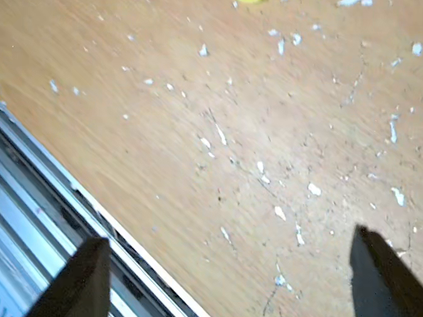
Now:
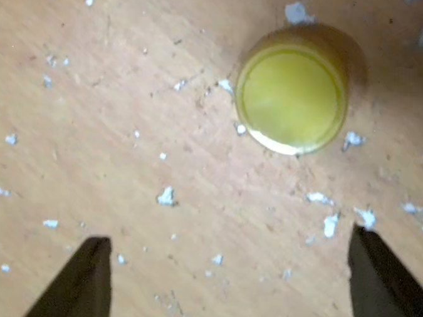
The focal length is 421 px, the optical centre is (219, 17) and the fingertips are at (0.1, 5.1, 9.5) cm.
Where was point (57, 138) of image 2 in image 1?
[152, 31]
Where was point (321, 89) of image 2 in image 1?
out of view
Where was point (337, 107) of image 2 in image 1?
out of view
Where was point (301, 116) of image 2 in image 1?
out of view
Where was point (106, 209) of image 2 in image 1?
[175, 66]
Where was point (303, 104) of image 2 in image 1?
out of view
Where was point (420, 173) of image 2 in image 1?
[316, 6]
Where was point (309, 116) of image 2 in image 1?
out of view
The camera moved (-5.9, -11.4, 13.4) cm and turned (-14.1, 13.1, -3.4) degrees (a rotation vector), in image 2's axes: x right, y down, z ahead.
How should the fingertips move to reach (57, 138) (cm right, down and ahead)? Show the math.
In image 1: (152, 31)
Lens distortion: small
Without the rotation = (152, 31) rotated by (14.1, -13.1, 3.4) degrees = (47, -85)
Shift in y = -85 - 138 = -223 px
Pixels from centre = -85 - 17 = -102 px
Depth = (focal length · move down - pixels from centre · move ahead) / shift = (421 · (-11.4) - (-102) · 13.4) / (-223) = (-4799.4 - (-1366.8)) / (-223) = -3432.6 / (-223) = 15.4 cm
Right of the camera ≈ -5.9 cm
Down from the camera ≈ 4.1 cm
From the fingertips = (right, down, depth) - fingertips = (-5.9, 4.1, 15.4) - (0.1, 5.1, 9.5) = (-6.0, -1.0, 5.9) cm
Would closing now pinch that exact spot? no
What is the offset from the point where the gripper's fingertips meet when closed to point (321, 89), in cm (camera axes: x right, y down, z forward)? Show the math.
In image 1: out of view, so can't triangulate
Depth by eye ≈ 12.0 cm
Right of the camera ≈ 2.9 cm
Down from the camera ≈ 1.9 cm
From the fingertips = (right, down, depth) - fingertips = (2.9, 1.9, 12.0) - (0.1, 5.1, 9.5) = (2.8, -3.2, 2.5) cm
Would closing now pinch that exact spot? no
